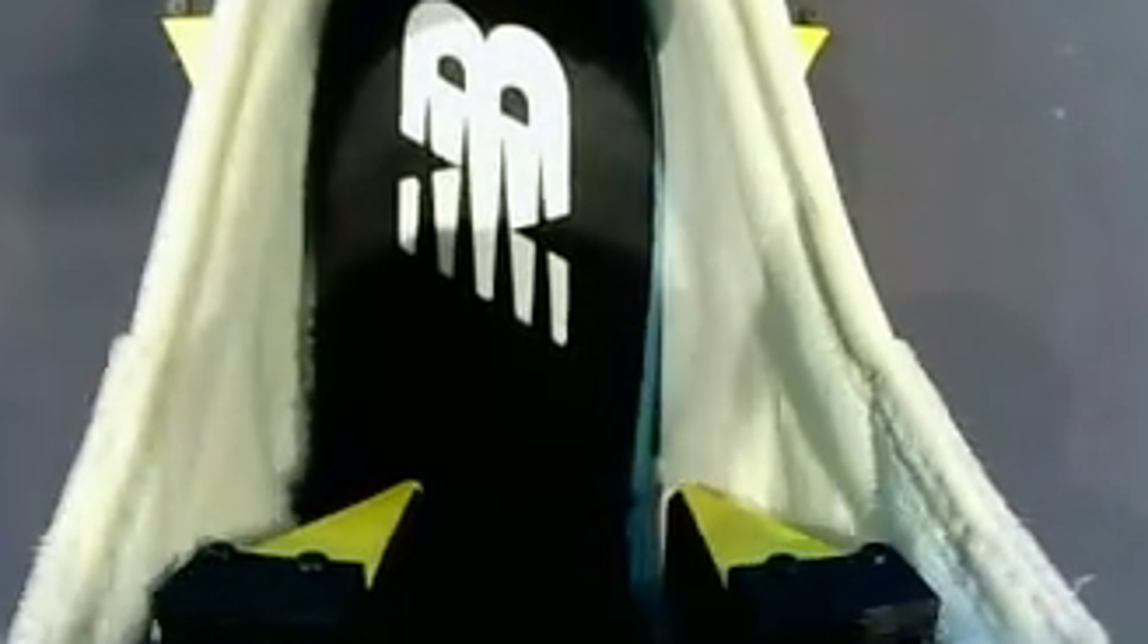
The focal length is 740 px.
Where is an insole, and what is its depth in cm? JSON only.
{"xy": [481, 180], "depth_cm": 11.2}
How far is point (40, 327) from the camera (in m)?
0.153
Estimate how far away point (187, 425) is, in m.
0.078
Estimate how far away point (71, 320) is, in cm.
15.4
